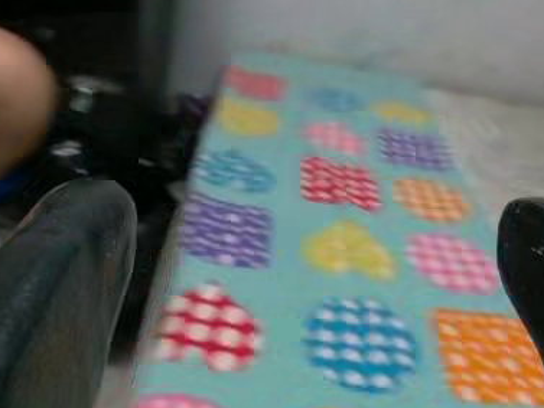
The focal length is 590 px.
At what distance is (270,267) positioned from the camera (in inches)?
29.63

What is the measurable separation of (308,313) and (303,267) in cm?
8.5

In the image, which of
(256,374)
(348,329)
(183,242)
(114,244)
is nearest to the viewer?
(114,244)

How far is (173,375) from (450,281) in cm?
39.6

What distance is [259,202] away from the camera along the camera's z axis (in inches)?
34.20

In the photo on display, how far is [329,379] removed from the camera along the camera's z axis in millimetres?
615

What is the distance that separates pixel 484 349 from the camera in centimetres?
68.9

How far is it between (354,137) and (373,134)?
51 mm

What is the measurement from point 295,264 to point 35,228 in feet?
2.271

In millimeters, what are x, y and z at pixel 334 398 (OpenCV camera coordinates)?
(62, 193, 594)

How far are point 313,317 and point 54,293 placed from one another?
63.7 cm

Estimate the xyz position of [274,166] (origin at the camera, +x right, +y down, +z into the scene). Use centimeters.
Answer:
(0.5, -6.1, 96.3)

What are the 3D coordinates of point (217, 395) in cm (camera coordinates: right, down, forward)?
(-5.2, 18.4, 57.5)

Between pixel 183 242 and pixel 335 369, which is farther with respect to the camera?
pixel 183 242

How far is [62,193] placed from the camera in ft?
0.291

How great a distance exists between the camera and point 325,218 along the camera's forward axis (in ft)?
2.836

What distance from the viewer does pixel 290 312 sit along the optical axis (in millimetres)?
690

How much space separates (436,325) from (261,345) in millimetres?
219

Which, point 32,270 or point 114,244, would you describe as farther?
point 114,244

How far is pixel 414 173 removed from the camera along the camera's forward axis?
3.364ft

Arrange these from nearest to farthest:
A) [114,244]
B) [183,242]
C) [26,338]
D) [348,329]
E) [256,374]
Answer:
[26,338]
[114,244]
[256,374]
[348,329]
[183,242]

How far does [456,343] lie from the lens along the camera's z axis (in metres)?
0.688

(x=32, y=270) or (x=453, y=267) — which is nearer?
(x=32, y=270)
